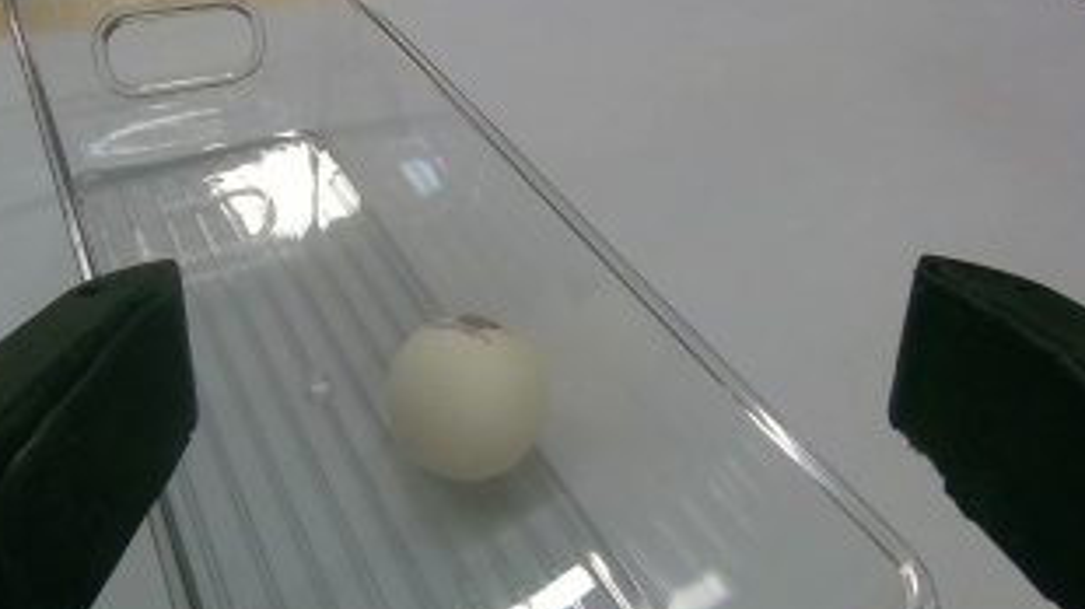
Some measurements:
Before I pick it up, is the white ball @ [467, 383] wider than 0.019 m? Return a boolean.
true
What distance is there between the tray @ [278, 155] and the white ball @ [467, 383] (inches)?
6.1 in
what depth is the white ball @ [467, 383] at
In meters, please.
0.175 m
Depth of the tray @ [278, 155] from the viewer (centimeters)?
29.6 cm
